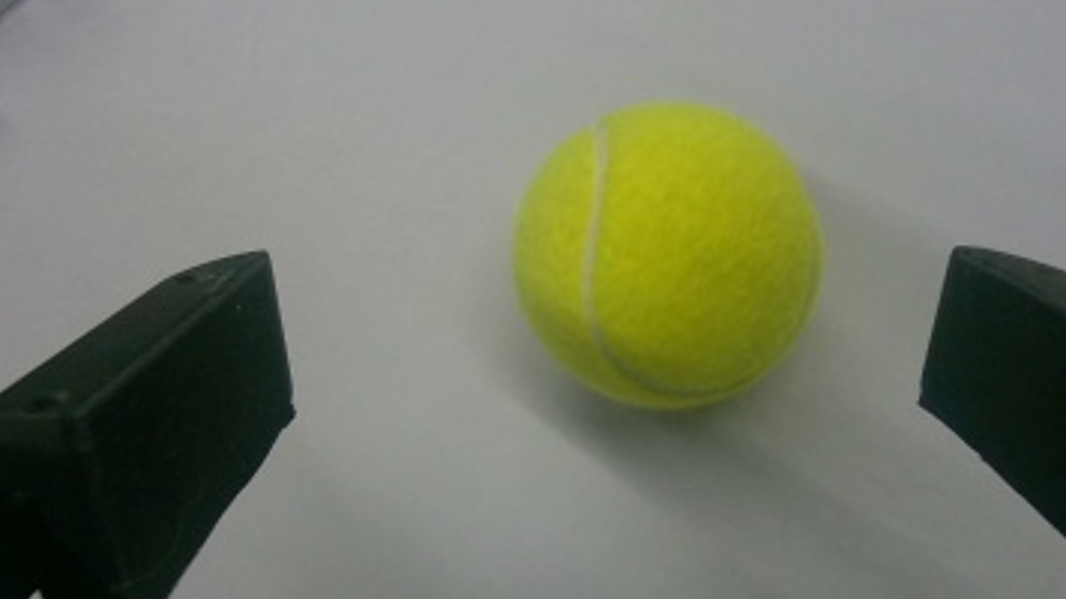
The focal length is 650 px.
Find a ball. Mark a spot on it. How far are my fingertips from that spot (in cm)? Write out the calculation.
Where the fingertips would meet: at (610, 322), depth: about 11.2 cm
Ball: at (672, 253), depth: about 11.3 cm
Forward = object depth - fingertip depth = 11.3 - 11.2 = 0.1 cm
Right of the fingertips: about 1.1 cm
Down from the fingertips: about -1.2 cm
Straight-line distance = sqrt(forward^2 + right^2 + down^2) = sqrt(0.1^2 + 1.1^2 + (-1.2)^2) = 1.6 cm
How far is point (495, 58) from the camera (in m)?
0.231
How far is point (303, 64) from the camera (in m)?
0.253
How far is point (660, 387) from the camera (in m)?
0.126
